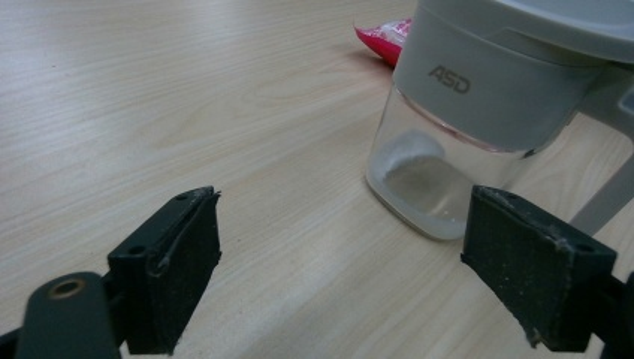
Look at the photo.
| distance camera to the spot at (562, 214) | 18.3 centimeters |
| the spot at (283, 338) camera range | 13.1 centimeters |
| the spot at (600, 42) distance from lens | 9.9 centimeters |
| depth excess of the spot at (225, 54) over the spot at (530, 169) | 8.5 centimeters |
